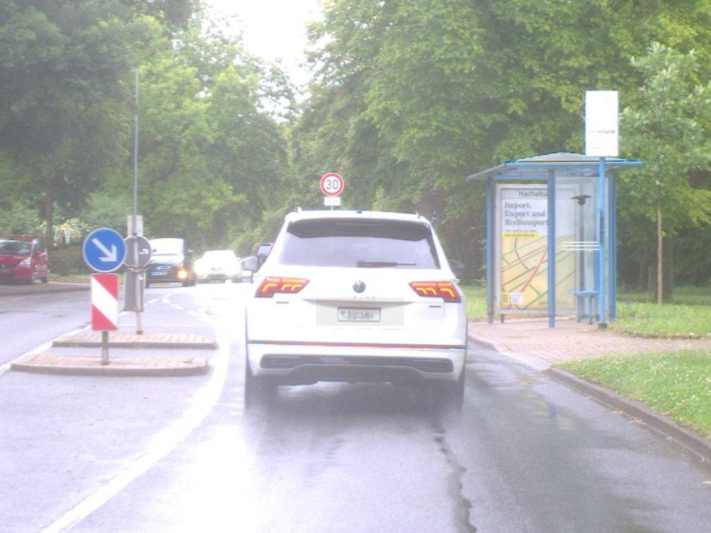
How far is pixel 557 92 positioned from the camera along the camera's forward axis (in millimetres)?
47960

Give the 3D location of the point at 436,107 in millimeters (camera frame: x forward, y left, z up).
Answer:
(47984, -1651, 3237)

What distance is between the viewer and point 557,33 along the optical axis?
48.5m

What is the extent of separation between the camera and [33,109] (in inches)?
2662

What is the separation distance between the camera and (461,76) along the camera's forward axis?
4809 centimetres

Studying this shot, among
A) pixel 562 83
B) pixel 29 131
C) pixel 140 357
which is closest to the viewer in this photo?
pixel 140 357

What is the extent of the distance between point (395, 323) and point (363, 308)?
277 millimetres

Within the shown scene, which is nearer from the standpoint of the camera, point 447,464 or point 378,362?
point 447,464

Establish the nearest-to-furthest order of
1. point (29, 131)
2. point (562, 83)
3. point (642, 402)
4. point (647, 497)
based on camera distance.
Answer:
point (647, 497) < point (642, 402) < point (562, 83) < point (29, 131)

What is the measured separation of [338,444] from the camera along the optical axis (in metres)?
18.1

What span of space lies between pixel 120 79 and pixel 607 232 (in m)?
33.1

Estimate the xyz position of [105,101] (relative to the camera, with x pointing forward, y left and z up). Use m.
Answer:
(67.15, 7.15, 4.68)

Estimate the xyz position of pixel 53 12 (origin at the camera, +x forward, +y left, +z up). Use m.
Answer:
(66.25, 8.52, 7.10)

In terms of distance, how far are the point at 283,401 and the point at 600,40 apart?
100 feet

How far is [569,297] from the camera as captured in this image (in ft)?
111

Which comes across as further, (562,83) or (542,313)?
(562,83)

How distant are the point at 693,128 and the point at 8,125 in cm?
3775

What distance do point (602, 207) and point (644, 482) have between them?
72.7 feet

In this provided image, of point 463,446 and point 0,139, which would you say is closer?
point 463,446

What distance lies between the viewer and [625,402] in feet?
67.6

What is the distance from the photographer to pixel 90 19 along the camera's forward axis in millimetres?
67238

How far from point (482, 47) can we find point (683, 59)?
629cm

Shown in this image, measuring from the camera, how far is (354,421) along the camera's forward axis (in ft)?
59.3
